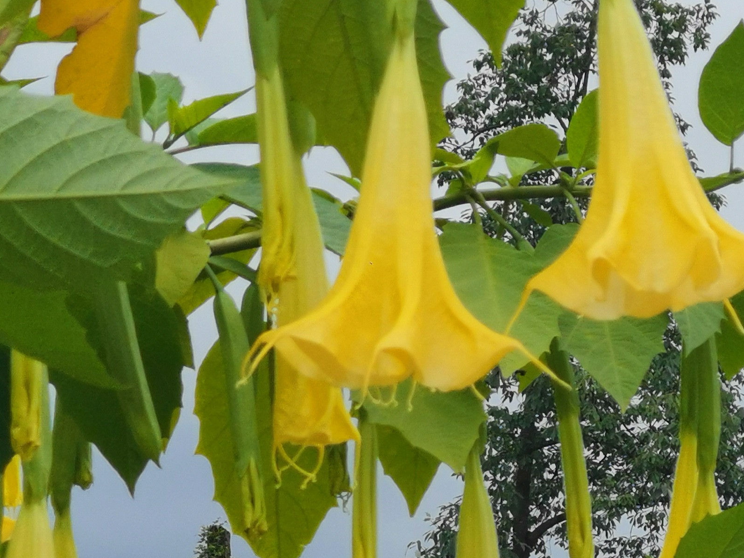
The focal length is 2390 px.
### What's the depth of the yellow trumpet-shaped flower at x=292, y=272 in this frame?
About 1.4m

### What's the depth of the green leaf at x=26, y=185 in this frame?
About 1.4m

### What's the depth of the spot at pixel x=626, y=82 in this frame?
About 1.4m

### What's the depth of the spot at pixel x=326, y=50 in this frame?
About 1.5m

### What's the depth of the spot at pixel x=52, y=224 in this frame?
About 1.4m

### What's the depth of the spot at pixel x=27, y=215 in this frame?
About 1.4m

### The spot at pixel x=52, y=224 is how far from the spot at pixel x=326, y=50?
About 0.2m

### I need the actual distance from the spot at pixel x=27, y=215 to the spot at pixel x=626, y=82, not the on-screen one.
About 0.4m

